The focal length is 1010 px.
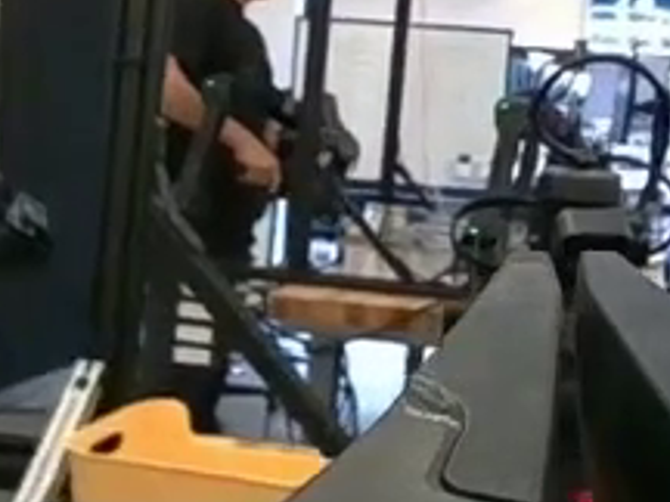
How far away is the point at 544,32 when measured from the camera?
4622 millimetres

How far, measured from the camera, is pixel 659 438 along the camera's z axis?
7.4cm

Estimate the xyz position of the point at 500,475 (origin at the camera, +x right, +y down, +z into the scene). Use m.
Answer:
(0.010, 0.014, 0.063)

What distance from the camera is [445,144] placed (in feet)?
14.08

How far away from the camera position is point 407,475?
64 millimetres

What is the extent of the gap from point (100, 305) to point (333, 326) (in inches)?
38.99

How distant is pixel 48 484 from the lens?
75.4cm

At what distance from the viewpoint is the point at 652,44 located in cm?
451.6

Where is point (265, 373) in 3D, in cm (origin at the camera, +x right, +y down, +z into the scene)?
(-4.9, 9.2, 80.5)

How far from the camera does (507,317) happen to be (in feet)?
0.29

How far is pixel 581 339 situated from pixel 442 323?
1.69 m

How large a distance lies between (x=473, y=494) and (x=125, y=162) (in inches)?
30.45

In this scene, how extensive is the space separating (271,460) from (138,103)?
0.29 meters

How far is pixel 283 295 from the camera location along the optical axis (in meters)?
1.83

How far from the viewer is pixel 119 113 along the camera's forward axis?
2.658 feet

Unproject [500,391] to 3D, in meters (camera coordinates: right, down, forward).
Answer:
(0.012, 0.010, 0.074)
